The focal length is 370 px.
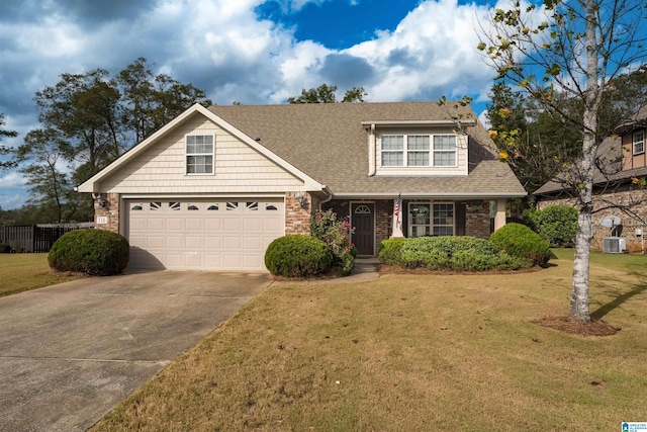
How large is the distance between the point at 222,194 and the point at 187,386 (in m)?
9.03

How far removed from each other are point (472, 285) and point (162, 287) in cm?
800

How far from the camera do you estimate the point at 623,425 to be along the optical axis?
3242 millimetres

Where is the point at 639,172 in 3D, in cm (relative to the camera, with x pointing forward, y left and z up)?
(1722, -1468, 202)

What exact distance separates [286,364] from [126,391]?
174 cm

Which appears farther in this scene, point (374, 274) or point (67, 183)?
point (67, 183)

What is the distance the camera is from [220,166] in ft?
40.4

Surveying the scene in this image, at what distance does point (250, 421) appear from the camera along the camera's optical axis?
329 cm

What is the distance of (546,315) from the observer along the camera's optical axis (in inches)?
265

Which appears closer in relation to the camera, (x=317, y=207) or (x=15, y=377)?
(x=15, y=377)

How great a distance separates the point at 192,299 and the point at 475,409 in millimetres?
6367

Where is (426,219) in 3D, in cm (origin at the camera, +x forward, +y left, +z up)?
(1570, -435, -13)

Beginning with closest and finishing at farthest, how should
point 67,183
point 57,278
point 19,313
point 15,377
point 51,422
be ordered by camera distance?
point 51,422, point 15,377, point 19,313, point 57,278, point 67,183

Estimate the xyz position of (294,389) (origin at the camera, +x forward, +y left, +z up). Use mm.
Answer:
(3918, 305, -1828)

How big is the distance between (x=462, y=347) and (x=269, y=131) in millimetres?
15393

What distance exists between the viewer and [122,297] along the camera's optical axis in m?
8.37

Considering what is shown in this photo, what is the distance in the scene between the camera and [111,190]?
12.6 meters

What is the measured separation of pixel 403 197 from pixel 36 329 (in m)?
12.1

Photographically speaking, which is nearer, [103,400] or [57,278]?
[103,400]

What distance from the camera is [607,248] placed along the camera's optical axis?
17.6 metres

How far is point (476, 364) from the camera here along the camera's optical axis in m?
4.59

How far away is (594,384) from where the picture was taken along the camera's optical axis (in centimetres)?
404

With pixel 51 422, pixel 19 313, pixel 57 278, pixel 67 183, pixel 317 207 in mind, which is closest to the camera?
pixel 51 422
